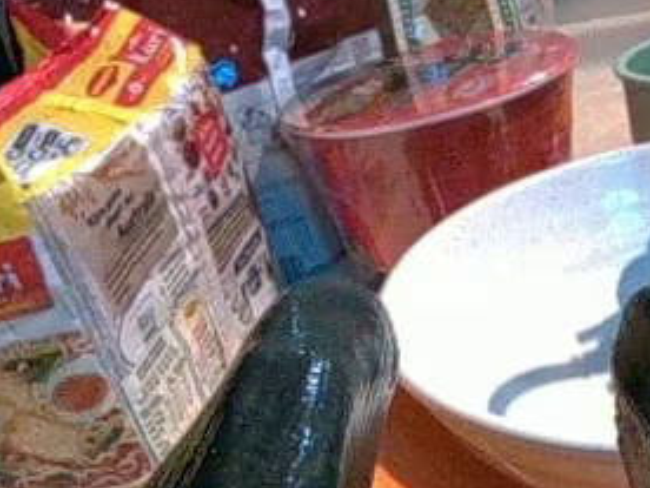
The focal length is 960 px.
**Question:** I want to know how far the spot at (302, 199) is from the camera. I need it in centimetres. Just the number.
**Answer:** 44.9

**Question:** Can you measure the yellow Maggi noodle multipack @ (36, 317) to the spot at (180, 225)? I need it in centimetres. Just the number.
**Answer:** 6.7

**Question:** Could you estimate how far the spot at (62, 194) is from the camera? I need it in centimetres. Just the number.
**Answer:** 28.5

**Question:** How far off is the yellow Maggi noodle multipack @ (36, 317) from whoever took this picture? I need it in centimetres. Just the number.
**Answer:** 29.2

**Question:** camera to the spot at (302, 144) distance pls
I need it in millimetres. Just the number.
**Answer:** 399

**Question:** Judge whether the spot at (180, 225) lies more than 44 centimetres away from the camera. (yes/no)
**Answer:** no

